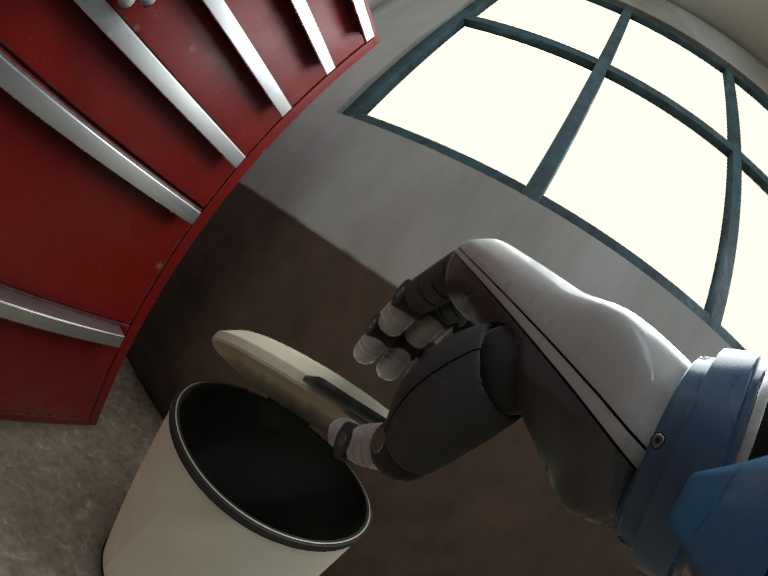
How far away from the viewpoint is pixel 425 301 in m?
0.202

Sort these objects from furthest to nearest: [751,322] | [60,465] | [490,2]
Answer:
[490,2] > [751,322] > [60,465]

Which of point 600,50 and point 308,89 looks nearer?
point 308,89

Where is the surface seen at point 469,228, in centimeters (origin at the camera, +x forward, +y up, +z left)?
(60.3, 11.4, -16.4)

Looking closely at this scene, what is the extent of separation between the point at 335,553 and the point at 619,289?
24.03 inches

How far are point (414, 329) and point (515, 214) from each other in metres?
0.451

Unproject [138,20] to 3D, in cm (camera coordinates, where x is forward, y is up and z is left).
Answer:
(20.5, 30.6, 28.1)

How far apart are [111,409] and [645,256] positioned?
48.73 inches

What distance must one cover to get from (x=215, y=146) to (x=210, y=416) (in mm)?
366

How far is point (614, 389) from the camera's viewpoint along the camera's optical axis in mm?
62

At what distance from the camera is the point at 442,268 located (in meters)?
0.183

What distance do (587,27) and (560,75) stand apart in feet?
1.421

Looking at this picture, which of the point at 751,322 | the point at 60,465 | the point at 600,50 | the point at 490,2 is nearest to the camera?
the point at 60,465

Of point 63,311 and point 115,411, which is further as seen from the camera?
point 115,411

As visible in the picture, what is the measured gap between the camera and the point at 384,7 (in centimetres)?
92.5

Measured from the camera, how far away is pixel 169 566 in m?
0.173

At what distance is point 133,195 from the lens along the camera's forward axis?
0.343m

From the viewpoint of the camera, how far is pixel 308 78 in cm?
47.0

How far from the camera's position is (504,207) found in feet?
1.967

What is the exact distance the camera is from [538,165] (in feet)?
2.071

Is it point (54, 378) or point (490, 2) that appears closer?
point (54, 378)

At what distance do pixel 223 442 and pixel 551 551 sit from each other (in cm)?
58.9

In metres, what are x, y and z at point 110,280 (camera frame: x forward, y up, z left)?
(0.370, 0.011, 0.411)
